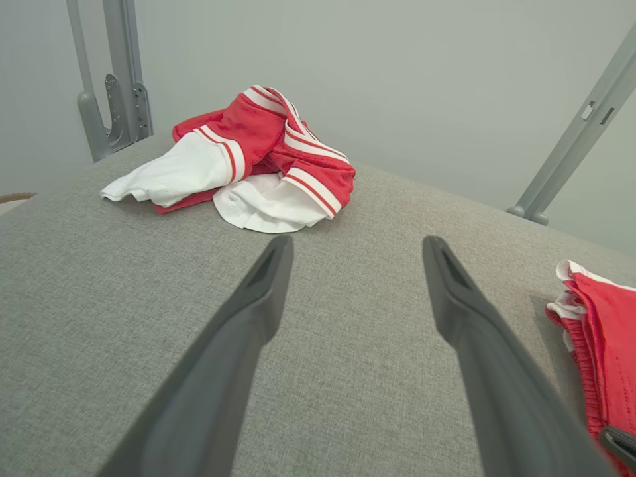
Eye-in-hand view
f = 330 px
If I'm looking through this camera, how far away is the point at (444,83), in m? Digits only.
0.581
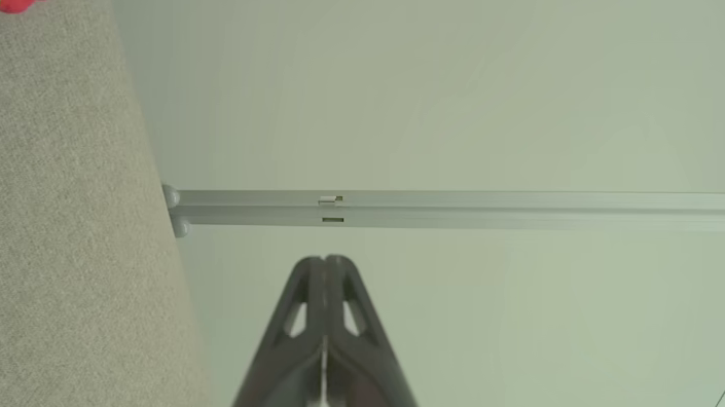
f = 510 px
If I'm looking through this camera, how far away is the point at (460,339), in m? Digits only.
0.878
